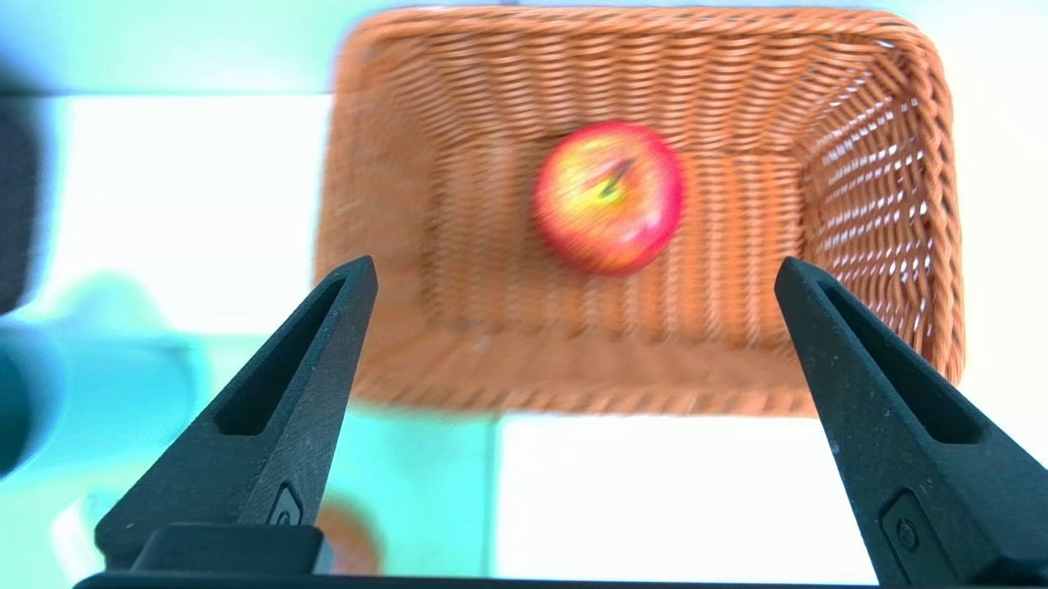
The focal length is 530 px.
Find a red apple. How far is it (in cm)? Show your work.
Position in the image: (609, 189)
Edges: (604, 273), (611, 121)
Apparent size = √((611 − 604)² + (273 − 121)²) = 152 px
Real size ≈ 7.5 cm
Distance = focal length × real size / apparent size = 530 × 7.5 / 152 = 26.2 cm
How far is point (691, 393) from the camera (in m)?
0.232
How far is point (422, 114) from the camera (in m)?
0.313
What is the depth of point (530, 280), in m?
0.323
